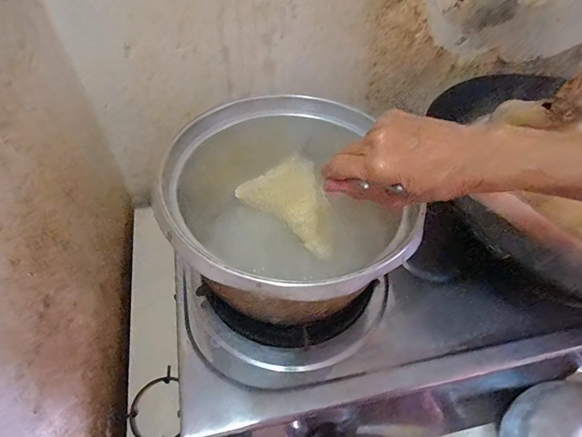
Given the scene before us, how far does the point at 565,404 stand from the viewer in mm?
415

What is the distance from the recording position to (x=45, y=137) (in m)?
0.382

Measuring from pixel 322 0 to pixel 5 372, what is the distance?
52.7cm

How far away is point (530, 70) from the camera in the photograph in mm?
646

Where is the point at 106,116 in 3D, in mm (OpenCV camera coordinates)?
(-282, -156, 558)

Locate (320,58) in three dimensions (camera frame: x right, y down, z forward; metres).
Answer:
(0.045, -0.243, 0.555)

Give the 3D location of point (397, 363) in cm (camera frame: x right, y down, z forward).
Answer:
(13.0, 17.6, 44.2)

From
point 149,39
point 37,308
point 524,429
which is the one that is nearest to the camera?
point 37,308

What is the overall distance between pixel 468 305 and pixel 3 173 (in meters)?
0.510

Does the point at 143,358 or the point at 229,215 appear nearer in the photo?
the point at 229,215

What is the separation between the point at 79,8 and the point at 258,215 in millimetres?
329

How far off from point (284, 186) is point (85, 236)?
0.845 ft

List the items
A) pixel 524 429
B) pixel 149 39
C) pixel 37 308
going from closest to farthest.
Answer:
pixel 37 308 → pixel 524 429 → pixel 149 39

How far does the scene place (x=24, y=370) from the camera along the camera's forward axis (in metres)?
0.297

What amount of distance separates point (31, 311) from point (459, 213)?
47.8 cm

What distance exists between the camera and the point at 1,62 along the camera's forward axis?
32.4 centimetres

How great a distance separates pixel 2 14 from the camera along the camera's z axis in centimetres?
34.1

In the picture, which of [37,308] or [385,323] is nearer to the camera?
[37,308]

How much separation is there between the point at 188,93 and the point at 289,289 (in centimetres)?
40.7

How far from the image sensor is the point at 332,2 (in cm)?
49.4

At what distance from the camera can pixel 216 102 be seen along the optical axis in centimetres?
57.8

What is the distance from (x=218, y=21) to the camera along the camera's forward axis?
1.594 ft

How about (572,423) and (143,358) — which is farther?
(143,358)
